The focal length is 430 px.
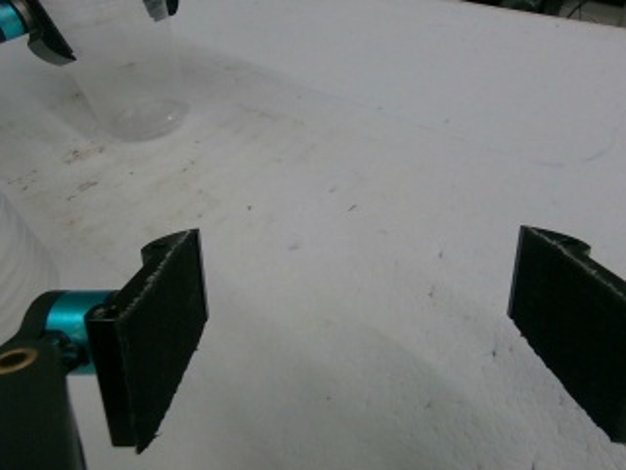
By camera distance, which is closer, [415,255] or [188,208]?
[415,255]

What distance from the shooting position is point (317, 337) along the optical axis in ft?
0.44

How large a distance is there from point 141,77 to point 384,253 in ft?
0.50

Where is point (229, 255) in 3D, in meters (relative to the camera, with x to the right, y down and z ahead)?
(-0.032, 0.008, 0.162)

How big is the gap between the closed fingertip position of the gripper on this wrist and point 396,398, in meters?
0.04

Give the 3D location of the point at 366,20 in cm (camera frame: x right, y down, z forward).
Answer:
(4.4, -17.4, 34.4)

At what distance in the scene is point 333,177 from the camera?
7.66 inches

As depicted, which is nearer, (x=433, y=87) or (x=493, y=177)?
(x=493, y=177)

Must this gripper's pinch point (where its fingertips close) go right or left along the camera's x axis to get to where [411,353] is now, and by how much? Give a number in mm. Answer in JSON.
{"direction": "right", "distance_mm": 21}

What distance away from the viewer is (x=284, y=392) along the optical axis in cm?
12.2

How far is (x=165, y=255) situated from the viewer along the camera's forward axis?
0.273 feet

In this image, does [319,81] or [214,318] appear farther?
[319,81]

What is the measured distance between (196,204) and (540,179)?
15.1 centimetres

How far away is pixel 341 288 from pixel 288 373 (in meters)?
0.04

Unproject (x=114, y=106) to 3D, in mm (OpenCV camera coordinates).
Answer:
(-103, -66, 219)

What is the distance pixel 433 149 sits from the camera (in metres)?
0.21

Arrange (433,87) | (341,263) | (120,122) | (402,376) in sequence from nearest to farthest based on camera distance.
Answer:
(402,376) < (341,263) < (120,122) < (433,87)

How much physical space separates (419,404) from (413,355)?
0.050 ft

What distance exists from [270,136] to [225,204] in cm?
5.7

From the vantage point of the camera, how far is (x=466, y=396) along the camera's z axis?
0.12 metres

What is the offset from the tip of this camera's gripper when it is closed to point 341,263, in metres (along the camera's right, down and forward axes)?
(0.002, 0.004, 0.044)

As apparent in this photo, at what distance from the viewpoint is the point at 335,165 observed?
201 mm

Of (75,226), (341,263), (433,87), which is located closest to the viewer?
(341,263)

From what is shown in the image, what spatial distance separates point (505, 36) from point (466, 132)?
0.14 m

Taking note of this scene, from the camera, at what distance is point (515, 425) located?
0.11 m

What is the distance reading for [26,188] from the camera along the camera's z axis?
202 mm

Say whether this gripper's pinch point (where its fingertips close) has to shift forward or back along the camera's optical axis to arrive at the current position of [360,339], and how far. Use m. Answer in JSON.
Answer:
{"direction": "forward", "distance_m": 0.021}
